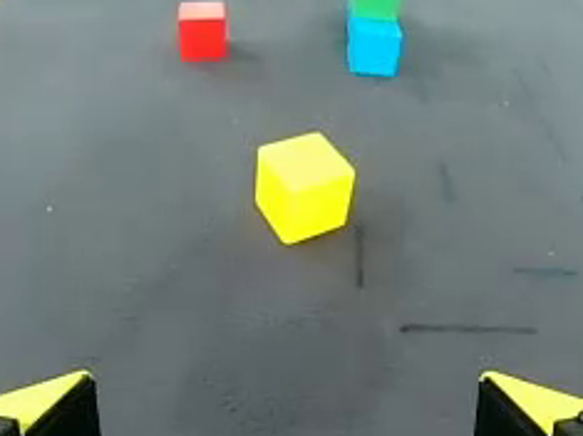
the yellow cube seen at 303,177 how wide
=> About 4.4 cm.
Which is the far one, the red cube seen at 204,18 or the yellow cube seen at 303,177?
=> Farther: the red cube
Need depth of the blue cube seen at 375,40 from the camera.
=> Its depth is about 32.1 cm.
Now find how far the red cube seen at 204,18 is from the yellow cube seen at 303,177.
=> It's about 16.9 cm.
